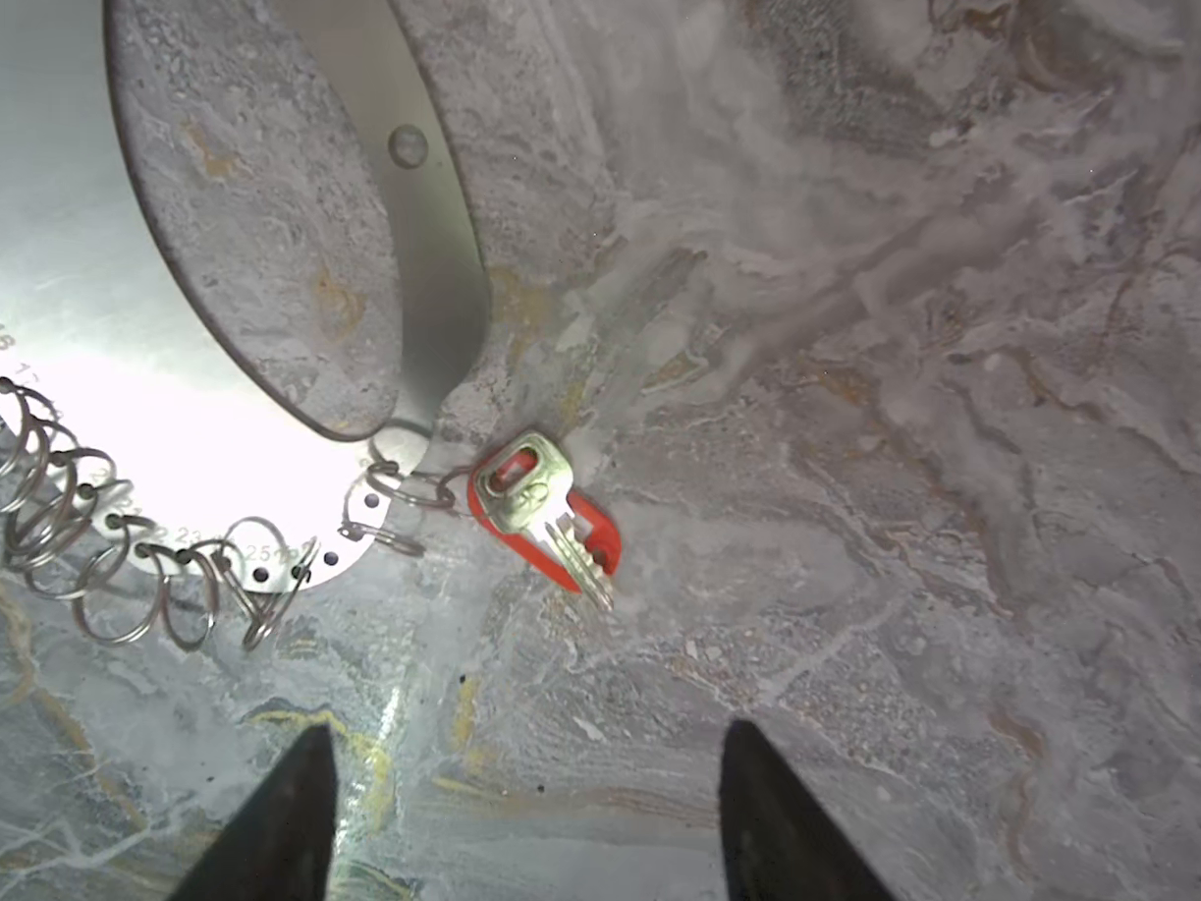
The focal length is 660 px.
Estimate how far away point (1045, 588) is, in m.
0.214
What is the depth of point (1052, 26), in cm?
17.4
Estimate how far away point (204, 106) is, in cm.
15.1
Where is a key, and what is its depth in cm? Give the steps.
Pixel: (529, 506)
Edge pixels: (487, 460), (617, 562)
Size in the image = √((617 - 487)² + (562 - 460)²) = 165 px
Actual size ≈ 4.7 cm
Depth = focal length · actual size / size in the image = 660 · 4.7 / 165 = 18.8 cm
